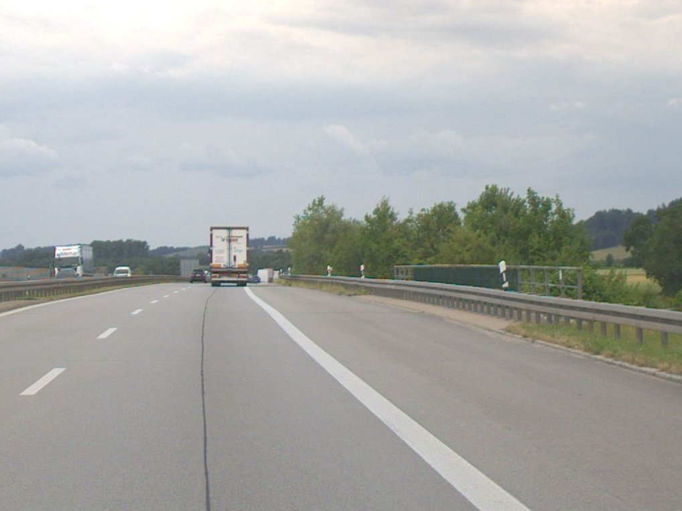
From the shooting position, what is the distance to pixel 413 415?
2180 cm

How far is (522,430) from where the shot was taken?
66.1 feet

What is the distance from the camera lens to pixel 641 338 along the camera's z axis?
1433 inches

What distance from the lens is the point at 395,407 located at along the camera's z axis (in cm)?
2294

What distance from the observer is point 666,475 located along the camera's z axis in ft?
53.2

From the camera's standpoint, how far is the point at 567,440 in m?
19.1

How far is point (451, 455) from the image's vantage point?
58.3 ft

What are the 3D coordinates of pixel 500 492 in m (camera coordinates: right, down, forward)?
(1.03, 1.53, 15.00)

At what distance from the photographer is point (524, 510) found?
1388 cm

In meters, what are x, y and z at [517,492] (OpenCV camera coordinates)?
(1.14, 1.53, 15.00)

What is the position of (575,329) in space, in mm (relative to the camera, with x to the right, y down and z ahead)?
(3993, 1252, 39468)

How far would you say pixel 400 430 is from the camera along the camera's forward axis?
19892 millimetres
